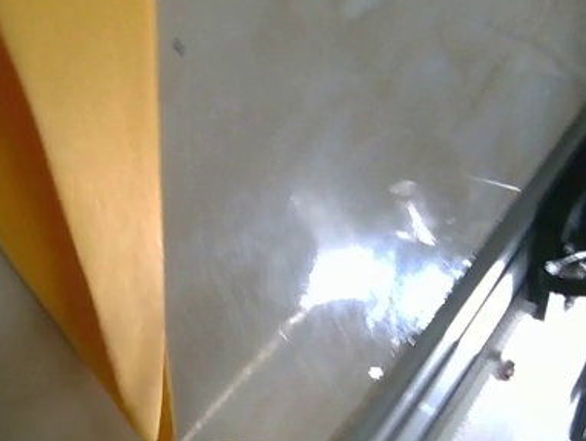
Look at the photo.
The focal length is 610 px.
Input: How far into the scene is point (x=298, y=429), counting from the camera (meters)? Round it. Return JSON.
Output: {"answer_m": 0.13}
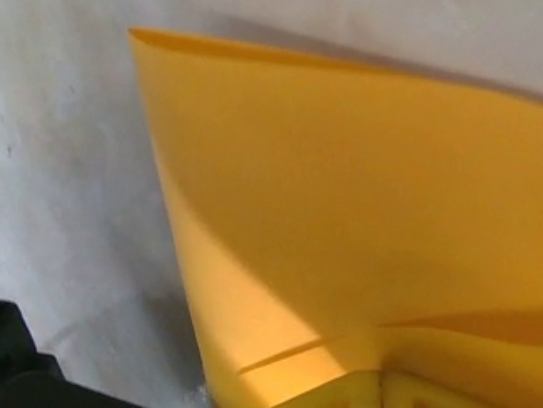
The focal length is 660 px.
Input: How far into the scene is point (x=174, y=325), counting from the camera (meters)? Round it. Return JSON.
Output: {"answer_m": 0.15}
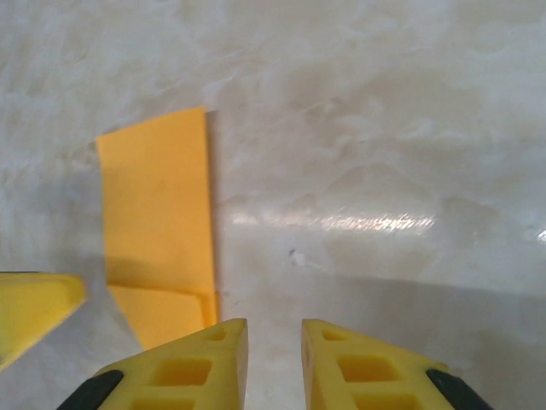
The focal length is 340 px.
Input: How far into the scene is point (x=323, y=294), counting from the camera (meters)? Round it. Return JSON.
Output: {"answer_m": 0.15}
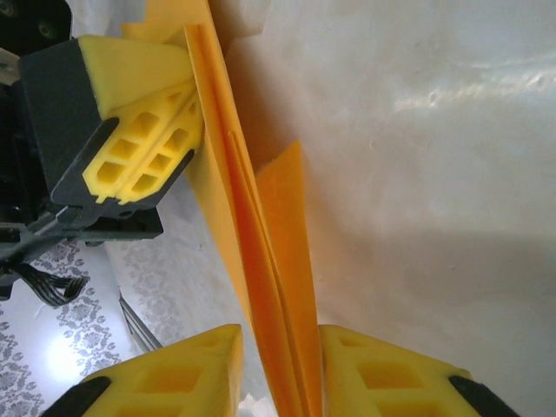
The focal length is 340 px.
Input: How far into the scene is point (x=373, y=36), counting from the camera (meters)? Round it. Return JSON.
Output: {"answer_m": 0.08}
